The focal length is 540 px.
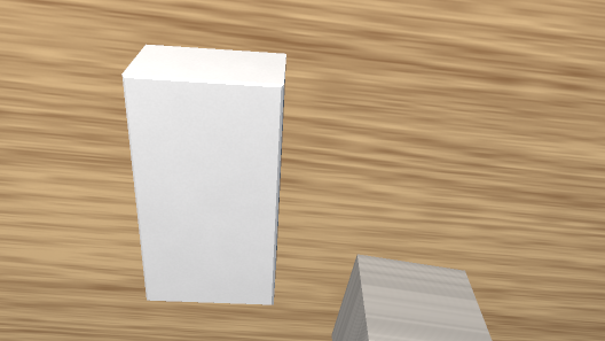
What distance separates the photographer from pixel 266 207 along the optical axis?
0.180m

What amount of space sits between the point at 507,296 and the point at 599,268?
0.041 meters

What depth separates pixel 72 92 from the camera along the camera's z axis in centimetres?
19.1

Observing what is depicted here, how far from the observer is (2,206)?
21.5 cm

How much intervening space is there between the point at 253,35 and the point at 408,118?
0.062m

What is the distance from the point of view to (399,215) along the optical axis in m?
0.217

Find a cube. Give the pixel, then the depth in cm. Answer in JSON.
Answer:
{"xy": [410, 318], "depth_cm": 20.0}

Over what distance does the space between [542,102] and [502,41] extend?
0.095 feet

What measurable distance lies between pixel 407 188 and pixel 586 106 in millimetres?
71

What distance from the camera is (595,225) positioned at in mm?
220

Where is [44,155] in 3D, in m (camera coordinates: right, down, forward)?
(-0.095, -0.006, 0.204)

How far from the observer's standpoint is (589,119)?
0.642 feet

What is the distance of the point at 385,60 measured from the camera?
184mm

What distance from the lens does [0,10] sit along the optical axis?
0.177 m

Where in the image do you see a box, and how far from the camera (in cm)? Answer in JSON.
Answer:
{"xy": [206, 170], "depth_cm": 17.3}

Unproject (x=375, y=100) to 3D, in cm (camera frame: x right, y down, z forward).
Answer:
(2.6, -2.5, 19.2)
